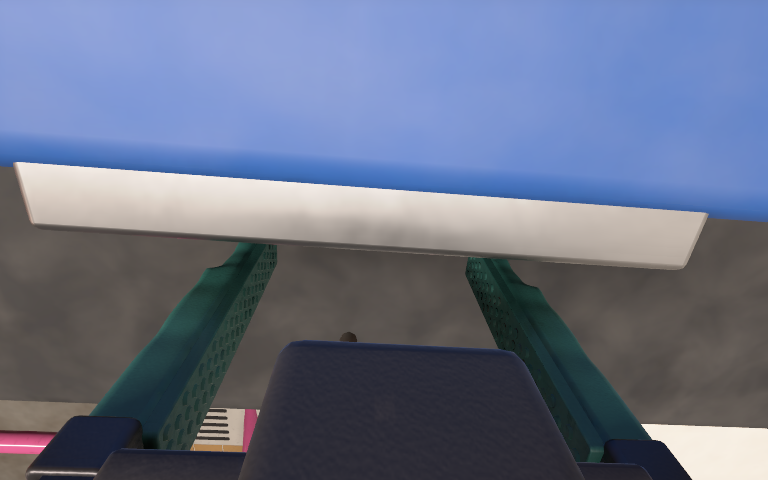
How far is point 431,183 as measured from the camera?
97mm

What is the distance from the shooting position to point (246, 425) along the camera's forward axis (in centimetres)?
113.5

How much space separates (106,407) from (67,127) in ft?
0.200

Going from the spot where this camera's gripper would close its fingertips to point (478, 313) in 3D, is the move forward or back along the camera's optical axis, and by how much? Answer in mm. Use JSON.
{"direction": "forward", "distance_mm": 76}

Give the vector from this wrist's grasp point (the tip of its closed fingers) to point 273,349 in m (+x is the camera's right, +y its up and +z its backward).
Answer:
(-0.066, -0.065, -0.082)

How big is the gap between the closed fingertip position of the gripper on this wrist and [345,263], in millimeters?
62

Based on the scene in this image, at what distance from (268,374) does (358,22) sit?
232 millimetres

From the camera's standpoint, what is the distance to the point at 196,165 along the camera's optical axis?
0.094 m

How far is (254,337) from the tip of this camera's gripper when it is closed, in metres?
0.122

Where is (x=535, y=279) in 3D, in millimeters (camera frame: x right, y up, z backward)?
(90, -24, -236)

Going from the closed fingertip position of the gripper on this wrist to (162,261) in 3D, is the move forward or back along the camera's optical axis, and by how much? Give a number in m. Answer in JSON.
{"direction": "forward", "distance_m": 0.055}

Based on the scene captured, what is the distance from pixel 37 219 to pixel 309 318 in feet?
0.515

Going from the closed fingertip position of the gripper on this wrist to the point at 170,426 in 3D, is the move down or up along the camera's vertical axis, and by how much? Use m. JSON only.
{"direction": "down", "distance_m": 0.031}

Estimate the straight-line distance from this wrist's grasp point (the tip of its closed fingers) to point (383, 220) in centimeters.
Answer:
6.6

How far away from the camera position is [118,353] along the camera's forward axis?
0.813ft

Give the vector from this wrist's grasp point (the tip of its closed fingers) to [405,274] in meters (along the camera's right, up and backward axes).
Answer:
(0.017, -0.015, -0.063)

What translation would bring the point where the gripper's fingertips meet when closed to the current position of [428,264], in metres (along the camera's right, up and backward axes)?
(0.030, -0.009, -0.061)

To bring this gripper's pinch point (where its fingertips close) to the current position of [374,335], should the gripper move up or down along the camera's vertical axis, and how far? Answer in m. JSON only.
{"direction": "down", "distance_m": 0.055}

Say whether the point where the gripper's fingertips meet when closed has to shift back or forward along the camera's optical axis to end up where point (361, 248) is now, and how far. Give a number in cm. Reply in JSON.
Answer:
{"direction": "back", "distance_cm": 6.1}

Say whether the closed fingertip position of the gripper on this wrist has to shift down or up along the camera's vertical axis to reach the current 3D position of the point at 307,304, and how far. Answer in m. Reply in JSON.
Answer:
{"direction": "down", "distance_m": 0.034}
